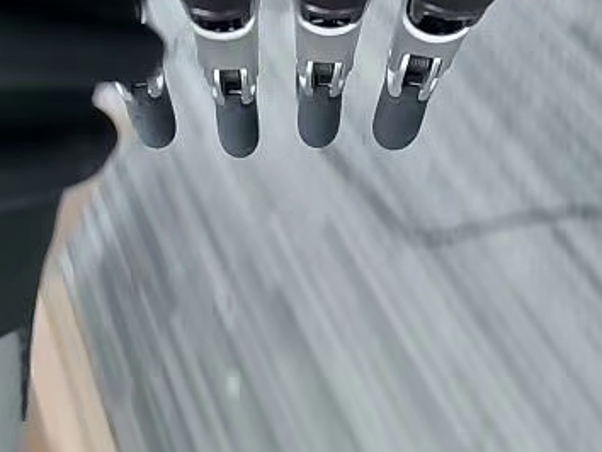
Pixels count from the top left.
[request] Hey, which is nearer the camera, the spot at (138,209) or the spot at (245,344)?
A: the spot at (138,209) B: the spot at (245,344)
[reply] B
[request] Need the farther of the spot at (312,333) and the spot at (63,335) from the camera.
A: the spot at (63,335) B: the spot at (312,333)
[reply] A
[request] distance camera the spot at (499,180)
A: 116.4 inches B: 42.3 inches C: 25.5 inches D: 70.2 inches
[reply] C
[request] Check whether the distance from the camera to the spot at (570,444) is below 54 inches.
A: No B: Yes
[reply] B
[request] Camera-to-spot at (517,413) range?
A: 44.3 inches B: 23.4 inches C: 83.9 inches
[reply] B
